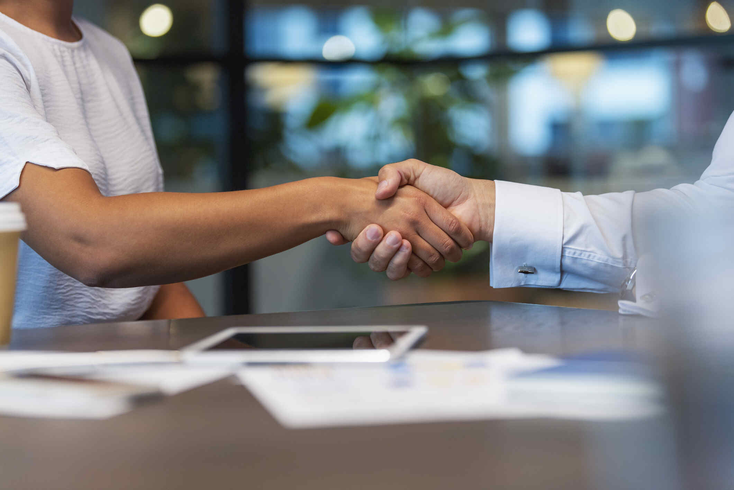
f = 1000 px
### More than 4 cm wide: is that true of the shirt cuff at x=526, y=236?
yes

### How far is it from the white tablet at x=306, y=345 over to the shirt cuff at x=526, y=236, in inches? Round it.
Roughly 17 in in a straight line.

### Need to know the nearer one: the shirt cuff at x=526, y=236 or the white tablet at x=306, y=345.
The white tablet is nearer.

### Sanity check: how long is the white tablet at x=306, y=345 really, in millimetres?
Around 198 mm, longest side.

